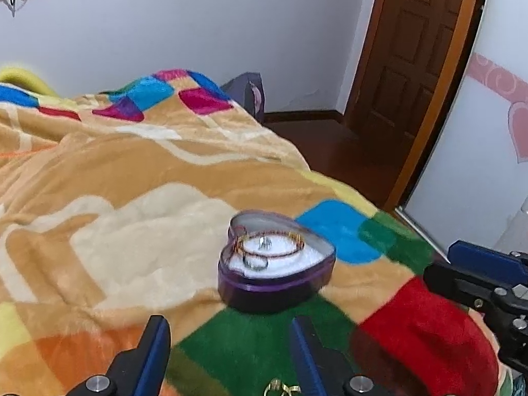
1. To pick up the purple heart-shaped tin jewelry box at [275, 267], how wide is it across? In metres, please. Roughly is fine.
About 0.10 metres.
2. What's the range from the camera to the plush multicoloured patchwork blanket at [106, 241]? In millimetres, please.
Estimated at 296 millimetres.
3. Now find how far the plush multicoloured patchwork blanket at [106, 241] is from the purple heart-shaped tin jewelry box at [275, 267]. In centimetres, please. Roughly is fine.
That's roughly 16 centimetres.
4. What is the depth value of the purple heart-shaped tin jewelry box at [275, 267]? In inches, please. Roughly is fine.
I'd estimate 10 inches.
